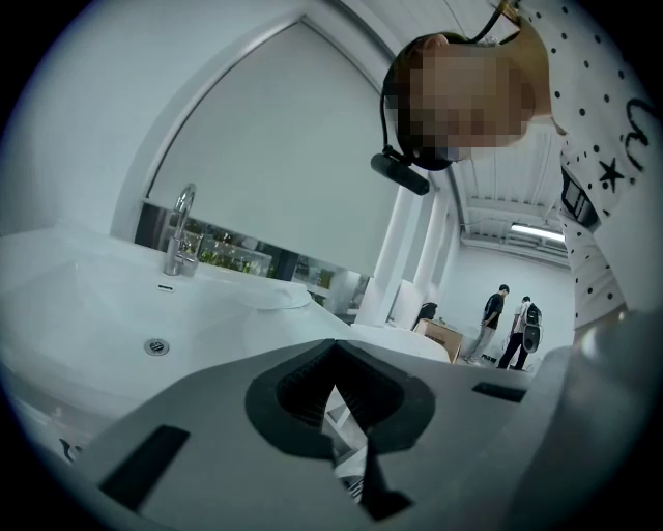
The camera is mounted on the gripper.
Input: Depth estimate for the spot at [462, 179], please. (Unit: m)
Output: 1.67 metres
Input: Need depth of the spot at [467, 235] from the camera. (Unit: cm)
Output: 300 centimetres
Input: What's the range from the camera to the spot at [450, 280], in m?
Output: 3.11 metres
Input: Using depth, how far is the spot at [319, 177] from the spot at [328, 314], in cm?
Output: 72 centimetres
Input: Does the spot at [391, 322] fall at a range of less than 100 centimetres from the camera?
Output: no
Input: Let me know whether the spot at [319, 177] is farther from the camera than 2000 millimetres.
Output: no
